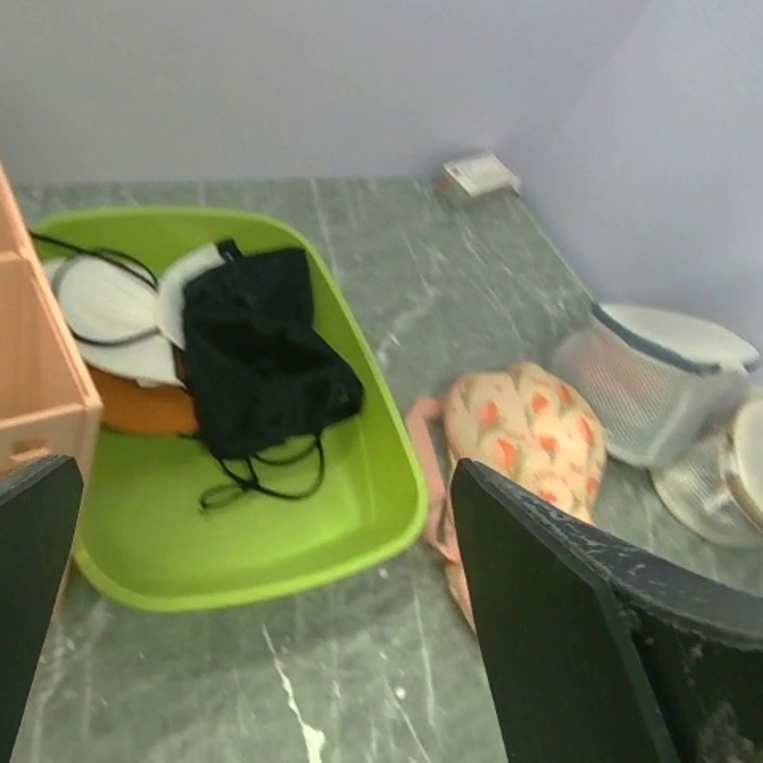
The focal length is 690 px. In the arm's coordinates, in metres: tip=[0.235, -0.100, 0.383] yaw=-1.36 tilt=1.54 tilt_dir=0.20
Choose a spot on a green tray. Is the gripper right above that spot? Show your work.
Green tray: at (167, 557)
Spot straight below the gripper: (89, 752)
Gap right in the image: about 0.034 m
Gap up in the image: about 0.136 m
Image right, in the arm's axes = (cos(yaw), sin(yaw)) = (cos(-1.36), sin(-1.36)) = (0.209, -0.978)
Image up, in the arm's axes = (-sin(yaw), cos(yaw)) = (0.978, 0.209)
Move = gap right * image right + gap up * image up = 0.034 * (0.209, -0.978) + 0.136 * (0.978, 0.209) = (0.140, -0.005) m
Target = tip + move = (0.235, -0.100) + (0.140, -0.005) = (0.375, -0.105) m
Length of the move = sqrt(0.140^2 + (-0.005)^2) = 0.140 m
Lined up (within 0.02 m)? 0.140 >= 0.02, so no
